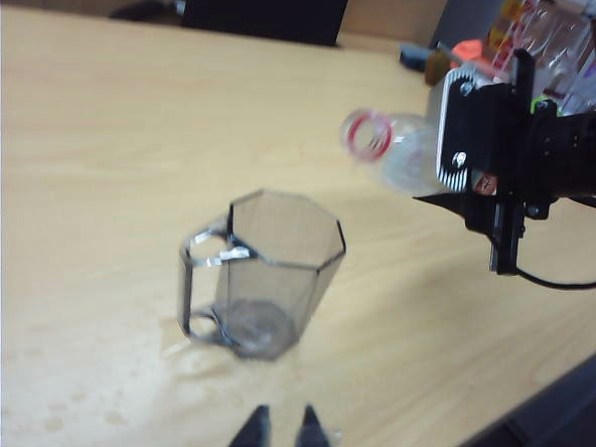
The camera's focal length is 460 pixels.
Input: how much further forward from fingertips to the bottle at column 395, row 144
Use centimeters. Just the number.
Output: 24.3
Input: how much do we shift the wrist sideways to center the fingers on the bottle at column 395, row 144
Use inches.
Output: right: 2.0
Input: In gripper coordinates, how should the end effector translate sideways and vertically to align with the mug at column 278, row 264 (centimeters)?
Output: left: 2.3 and down: 6.3
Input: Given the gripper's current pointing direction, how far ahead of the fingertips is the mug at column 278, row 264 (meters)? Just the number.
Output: 0.164
